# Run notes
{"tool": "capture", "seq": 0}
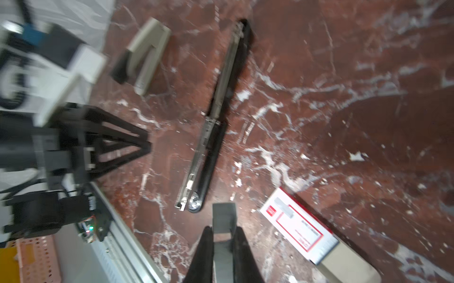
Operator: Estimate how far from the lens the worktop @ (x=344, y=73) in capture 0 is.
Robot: 0.184 meters
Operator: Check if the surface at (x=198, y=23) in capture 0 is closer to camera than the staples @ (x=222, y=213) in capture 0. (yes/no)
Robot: no
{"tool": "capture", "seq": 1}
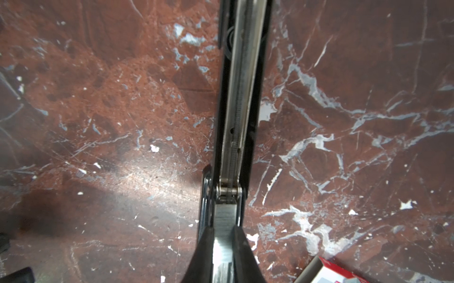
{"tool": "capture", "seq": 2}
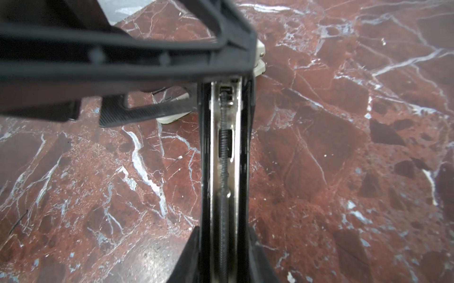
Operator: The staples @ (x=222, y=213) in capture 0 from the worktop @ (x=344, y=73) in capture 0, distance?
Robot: 0.203 meters
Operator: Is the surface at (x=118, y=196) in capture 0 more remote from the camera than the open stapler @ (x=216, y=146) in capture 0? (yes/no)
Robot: yes
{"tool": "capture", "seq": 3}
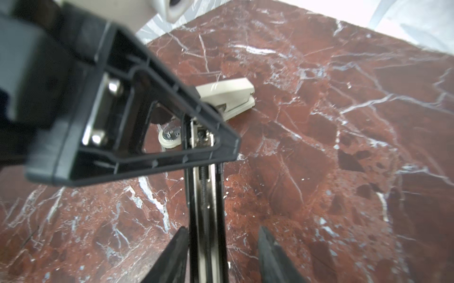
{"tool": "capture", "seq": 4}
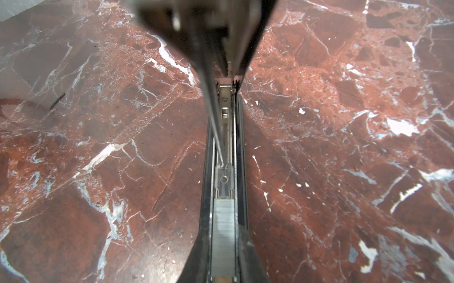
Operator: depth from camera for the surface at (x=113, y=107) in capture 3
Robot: 0.071 meters
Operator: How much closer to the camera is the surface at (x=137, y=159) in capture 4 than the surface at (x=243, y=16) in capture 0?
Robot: 0.106 meters
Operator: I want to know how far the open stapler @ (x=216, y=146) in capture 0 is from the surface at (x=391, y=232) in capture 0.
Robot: 0.213 meters
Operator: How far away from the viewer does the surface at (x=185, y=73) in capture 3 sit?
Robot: 0.315 meters
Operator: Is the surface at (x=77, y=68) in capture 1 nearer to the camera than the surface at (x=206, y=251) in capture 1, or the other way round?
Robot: the surface at (x=206, y=251) in capture 1
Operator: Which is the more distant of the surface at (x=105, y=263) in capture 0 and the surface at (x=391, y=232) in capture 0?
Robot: the surface at (x=105, y=263) in capture 0
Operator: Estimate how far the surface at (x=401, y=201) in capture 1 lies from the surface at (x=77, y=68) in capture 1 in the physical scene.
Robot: 0.266 meters
